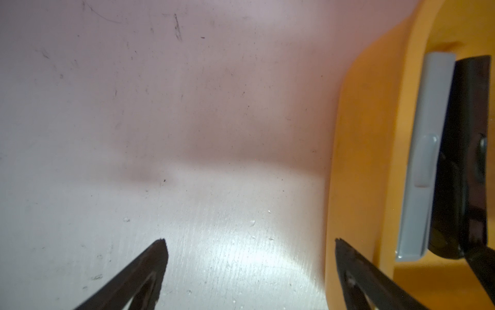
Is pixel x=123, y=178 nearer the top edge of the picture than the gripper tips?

yes

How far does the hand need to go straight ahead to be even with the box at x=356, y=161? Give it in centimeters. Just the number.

2.8

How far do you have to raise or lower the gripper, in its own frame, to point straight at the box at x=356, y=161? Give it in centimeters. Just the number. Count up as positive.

3.7

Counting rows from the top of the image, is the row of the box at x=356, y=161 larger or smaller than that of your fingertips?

smaller

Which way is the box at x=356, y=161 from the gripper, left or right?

right

